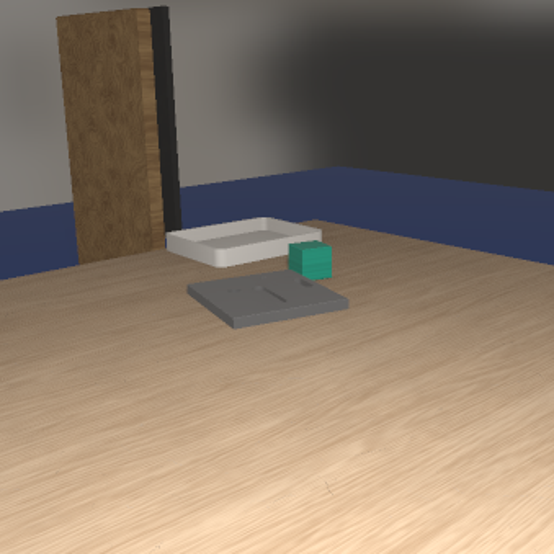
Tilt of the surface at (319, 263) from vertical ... 0 degrees
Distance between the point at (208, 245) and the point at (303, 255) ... 0.16 meters
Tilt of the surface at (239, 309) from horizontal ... 1 degree
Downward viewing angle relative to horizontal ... 15 degrees
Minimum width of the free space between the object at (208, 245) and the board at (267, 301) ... 0.09 meters
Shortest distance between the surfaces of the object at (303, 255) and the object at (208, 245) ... 0.09 meters
